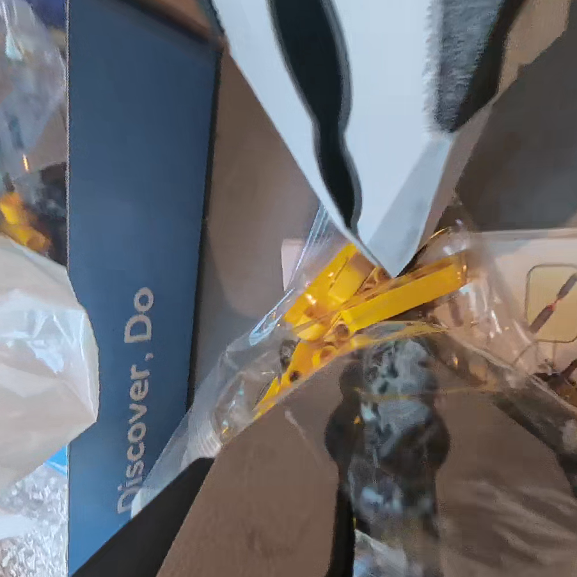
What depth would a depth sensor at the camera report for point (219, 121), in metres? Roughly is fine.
0.21 m
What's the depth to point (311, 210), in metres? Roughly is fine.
0.19 m
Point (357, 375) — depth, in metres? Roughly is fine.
0.12 m
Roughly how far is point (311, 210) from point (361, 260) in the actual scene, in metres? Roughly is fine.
0.04 m
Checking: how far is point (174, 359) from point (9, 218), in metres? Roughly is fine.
0.08 m
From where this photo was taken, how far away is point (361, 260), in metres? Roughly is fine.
0.16 m
